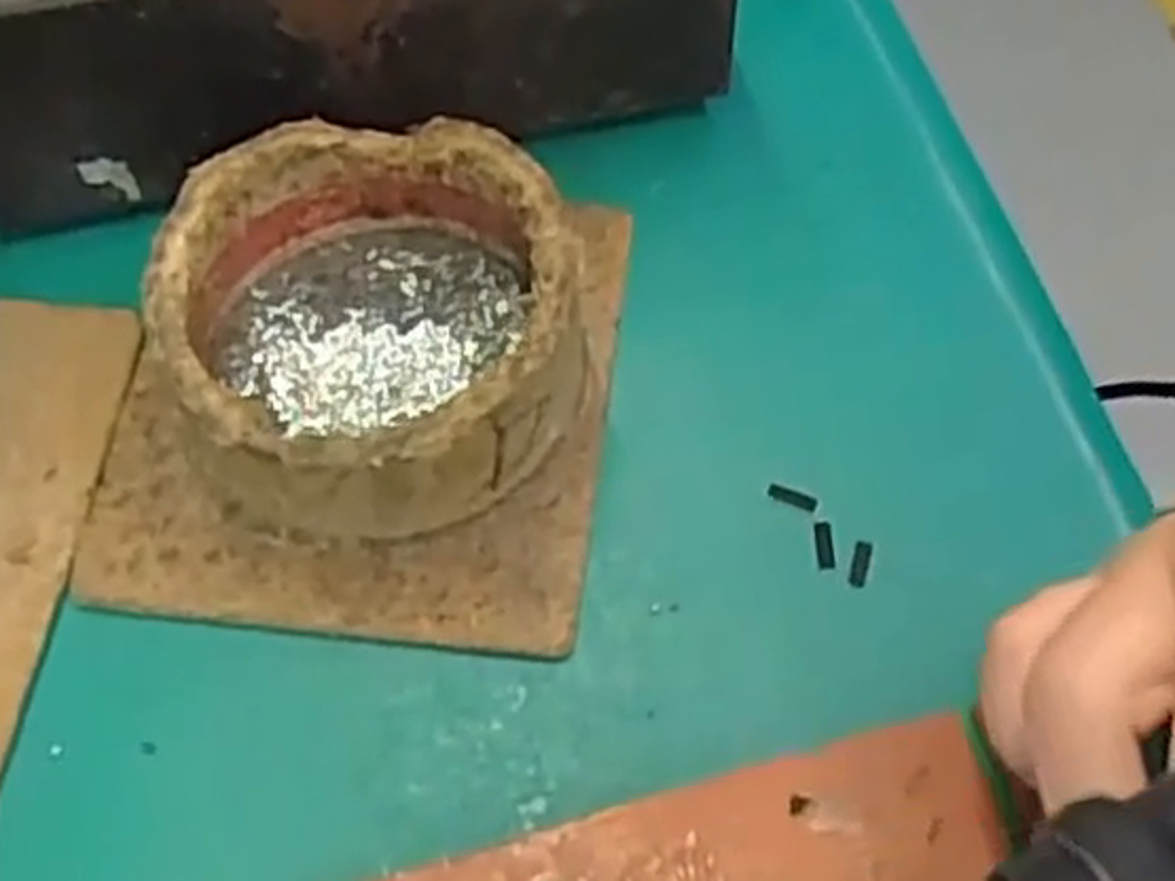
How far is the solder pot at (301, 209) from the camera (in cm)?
28.8
